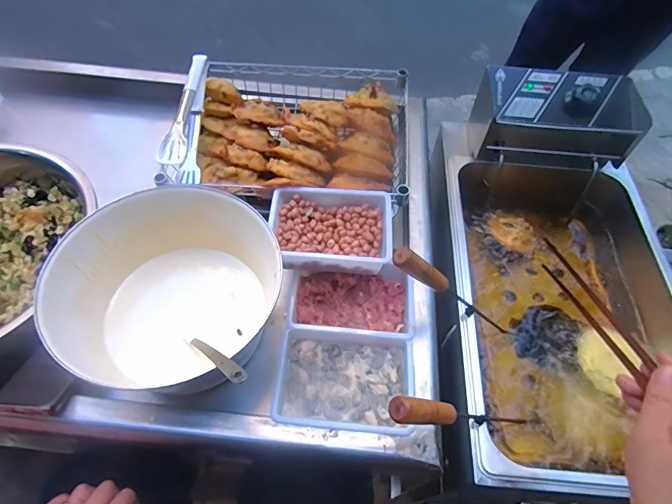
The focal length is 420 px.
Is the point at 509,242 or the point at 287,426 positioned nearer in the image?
the point at 287,426

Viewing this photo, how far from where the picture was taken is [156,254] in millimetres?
614

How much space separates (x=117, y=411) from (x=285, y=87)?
2.077ft

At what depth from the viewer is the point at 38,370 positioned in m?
0.504

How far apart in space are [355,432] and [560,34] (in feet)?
4.121

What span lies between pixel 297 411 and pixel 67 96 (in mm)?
832

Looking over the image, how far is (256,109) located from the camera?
2.402 feet

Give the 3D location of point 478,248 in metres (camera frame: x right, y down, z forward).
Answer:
(0.258, -0.006, 0.757)

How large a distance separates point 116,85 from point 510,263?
901 millimetres

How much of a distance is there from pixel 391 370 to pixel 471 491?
686mm

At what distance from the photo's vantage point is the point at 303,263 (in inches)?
23.38

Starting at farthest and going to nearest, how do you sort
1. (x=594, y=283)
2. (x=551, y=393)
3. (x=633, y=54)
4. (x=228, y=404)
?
(x=633, y=54) > (x=594, y=283) > (x=551, y=393) > (x=228, y=404)

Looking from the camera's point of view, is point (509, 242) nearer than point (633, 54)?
Yes

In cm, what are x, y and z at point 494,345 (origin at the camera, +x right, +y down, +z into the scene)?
(25.2, 14.8, 66.4)

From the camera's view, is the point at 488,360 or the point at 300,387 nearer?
the point at 300,387

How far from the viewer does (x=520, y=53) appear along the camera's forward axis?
4.134 feet

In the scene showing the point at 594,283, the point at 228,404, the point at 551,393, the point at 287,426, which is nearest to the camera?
the point at 287,426

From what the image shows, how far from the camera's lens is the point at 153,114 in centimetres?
98.6

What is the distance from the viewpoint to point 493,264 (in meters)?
0.739

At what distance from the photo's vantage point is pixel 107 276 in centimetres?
58.5

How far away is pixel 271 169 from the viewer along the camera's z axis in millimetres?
657

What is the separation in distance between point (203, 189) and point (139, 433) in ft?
1.060

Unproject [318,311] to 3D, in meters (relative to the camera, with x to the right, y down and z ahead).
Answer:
(-0.026, 0.086, 0.609)
